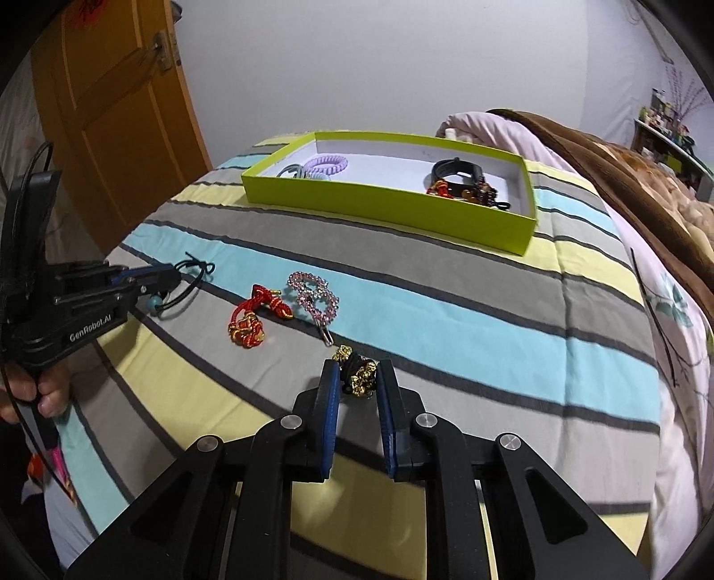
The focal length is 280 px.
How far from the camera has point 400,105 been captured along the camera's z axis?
3.396 feet

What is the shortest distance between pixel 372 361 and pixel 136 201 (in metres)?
1.440

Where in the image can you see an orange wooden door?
(106,98)

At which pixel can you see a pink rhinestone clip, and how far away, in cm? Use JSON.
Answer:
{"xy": [314, 296], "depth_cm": 17.1}

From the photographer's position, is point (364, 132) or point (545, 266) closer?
point (545, 266)

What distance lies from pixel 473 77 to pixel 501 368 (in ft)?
4.682

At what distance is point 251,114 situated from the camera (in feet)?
3.321

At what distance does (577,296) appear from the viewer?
148 millimetres

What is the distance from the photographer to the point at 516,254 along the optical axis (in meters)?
0.183

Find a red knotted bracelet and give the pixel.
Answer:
(250,319)

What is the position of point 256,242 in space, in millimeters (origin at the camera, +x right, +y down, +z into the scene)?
(-85, -49, 223)

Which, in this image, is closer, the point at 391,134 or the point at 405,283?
the point at 405,283

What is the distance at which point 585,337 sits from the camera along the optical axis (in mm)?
128

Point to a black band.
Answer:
(457, 171)

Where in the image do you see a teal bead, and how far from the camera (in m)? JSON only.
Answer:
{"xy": [152, 304], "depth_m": 0.180}

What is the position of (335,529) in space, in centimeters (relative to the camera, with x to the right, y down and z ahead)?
(-0.9, 10.0, 8.8)

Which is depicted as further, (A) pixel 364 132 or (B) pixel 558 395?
(A) pixel 364 132

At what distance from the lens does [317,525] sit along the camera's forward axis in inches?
3.53

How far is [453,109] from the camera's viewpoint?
1.044 metres

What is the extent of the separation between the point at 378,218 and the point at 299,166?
126 millimetres

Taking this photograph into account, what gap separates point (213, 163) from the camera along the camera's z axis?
1.172 metres

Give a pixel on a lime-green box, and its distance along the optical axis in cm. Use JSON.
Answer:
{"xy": [401, 214], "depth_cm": 20.7}

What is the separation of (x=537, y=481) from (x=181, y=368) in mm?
188
